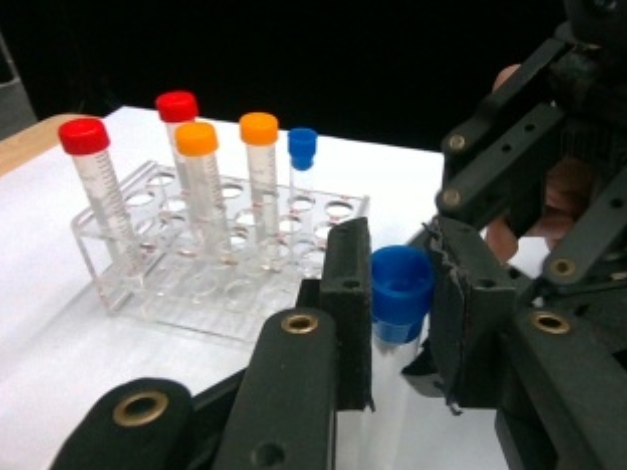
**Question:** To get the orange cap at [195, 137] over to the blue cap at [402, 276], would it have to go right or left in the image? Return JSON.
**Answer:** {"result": "right"}

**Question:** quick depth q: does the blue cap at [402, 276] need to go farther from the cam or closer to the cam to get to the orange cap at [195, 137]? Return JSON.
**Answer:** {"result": "farther"}

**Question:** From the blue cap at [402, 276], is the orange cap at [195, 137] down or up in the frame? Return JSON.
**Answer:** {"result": "up"}

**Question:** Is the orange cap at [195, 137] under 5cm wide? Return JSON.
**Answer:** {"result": true}

